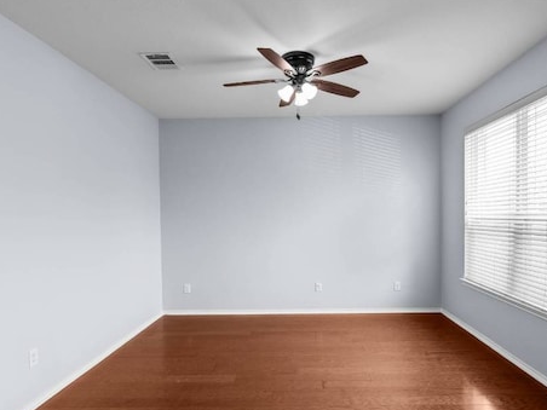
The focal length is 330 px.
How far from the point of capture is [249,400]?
2297 millimetres

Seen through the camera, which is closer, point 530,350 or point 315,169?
point 530,350

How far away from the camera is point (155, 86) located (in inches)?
134

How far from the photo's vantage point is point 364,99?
3.62 m

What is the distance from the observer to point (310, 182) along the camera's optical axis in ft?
14.2

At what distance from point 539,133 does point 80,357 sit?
4142 millimetres

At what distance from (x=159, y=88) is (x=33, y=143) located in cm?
133

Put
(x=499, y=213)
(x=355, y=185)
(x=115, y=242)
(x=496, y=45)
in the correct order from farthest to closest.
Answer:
(x=355, y=185) > (x=115, y=242) > (x=499, y=213) > (x=496, y=45)

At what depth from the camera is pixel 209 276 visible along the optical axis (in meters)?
4.44

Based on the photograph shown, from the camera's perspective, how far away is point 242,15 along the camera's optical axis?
6.95 ft

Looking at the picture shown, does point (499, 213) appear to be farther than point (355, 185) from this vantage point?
No

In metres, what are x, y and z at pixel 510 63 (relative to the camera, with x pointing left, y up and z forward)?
(-2.04, 1.21, 2.64)

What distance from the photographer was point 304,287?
4.30 meters

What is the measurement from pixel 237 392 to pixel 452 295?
2.85 metres

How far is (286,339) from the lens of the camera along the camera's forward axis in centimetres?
343

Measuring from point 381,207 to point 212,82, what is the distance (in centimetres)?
256

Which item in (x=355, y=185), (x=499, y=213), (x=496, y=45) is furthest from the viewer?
(x=355, y=185)

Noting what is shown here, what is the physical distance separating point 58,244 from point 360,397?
2540mm

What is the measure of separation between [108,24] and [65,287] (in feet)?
6.52

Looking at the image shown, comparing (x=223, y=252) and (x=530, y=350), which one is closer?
(x=530, y=350)

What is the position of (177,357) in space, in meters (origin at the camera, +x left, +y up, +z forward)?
(0.88, -1.44, 3.12)

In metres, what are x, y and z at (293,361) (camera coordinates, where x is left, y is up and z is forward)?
(-0.19, -1.41, 2.89)

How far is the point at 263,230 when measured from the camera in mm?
4381
